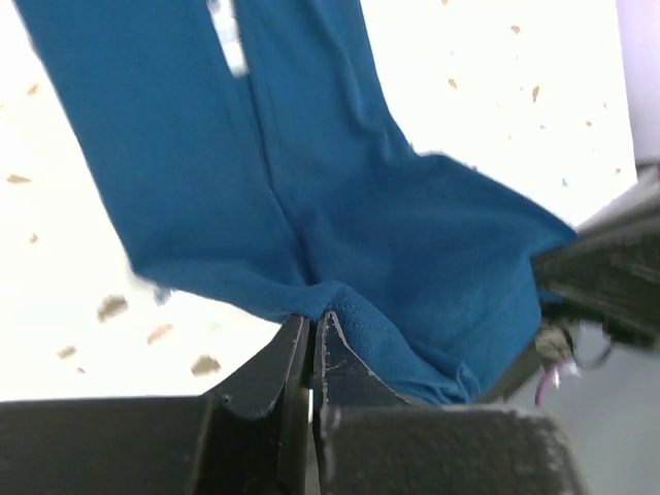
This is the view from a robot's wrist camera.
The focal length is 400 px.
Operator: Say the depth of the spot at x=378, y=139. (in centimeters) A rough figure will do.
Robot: The distance from the camera to the spot at x=378, y=139 is 30 cm.
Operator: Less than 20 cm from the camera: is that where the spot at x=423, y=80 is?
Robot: No.
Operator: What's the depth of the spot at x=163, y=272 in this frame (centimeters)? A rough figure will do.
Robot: The z-distance from the camera to the spot at x=163, y=272 is 23 cm.
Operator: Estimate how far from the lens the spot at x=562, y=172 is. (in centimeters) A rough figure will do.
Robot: From the lens, the spot at x=562, y=172 is about 45 cm away.
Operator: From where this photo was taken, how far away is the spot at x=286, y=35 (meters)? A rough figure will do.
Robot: Seen from the camera, the spot at x=286, y=35 lies at a depth of 0.27 m.
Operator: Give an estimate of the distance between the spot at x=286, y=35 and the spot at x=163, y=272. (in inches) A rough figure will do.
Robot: distance from the spot at x=286, y=35 to the spot at x=163, y=272 is roughly 7 in
